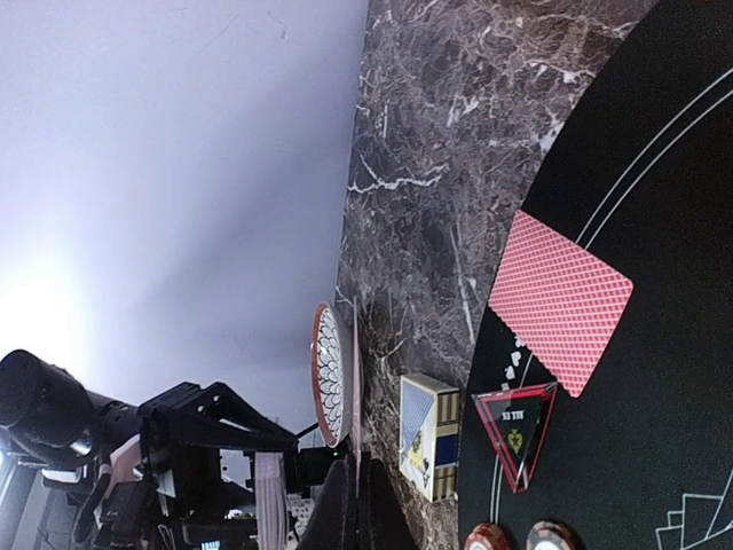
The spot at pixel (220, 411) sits 0.25m from the camera.
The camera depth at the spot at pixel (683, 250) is 0.11m.
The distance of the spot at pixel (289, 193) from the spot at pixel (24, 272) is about 0.49m.
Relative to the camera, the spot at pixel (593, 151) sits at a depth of 0.15m.
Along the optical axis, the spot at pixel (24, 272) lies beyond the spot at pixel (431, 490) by 0.25m.
